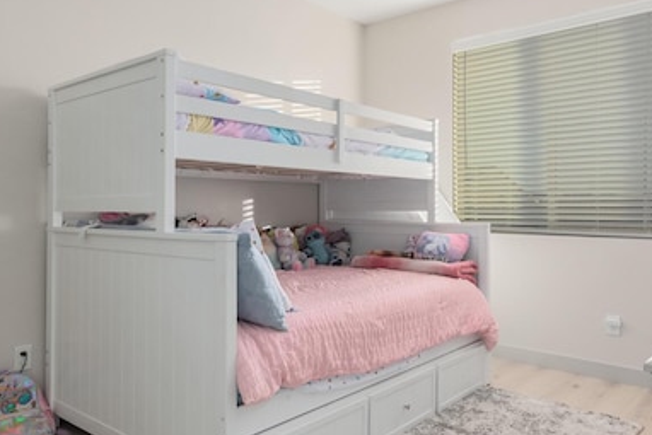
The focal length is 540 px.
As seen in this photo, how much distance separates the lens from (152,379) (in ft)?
6.81

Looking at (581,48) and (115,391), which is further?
(581,48)

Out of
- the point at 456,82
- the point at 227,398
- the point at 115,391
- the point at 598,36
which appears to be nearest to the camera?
the point at 227,398

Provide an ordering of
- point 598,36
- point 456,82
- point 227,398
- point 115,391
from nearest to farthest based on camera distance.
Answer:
point 227,398 < point 115,391 < point 598,36 < point 456,82

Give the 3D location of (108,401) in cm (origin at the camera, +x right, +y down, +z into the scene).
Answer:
(-88, 75, 230)

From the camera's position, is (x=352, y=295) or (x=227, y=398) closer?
(x=227, y=398)

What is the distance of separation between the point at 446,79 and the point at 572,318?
1888mm

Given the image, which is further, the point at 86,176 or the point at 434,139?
the point at 434,139

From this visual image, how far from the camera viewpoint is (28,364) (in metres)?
2.66

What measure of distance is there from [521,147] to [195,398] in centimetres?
267

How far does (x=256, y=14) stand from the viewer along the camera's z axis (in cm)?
363

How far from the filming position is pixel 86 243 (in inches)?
95.5

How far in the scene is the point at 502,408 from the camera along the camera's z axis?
2728mm

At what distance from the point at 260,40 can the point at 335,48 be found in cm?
78

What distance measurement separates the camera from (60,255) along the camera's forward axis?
2603 millimetres

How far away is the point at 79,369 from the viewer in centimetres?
248

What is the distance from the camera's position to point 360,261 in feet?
11.3

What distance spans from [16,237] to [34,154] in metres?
0.40

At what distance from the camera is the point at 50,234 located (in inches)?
105

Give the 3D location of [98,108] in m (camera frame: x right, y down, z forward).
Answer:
(-0.95, -0.46, 2.34)

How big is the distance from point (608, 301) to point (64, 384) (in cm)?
296

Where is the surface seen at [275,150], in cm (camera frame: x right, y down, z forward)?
(-22, -30, 246)

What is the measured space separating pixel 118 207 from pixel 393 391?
4.58 ft
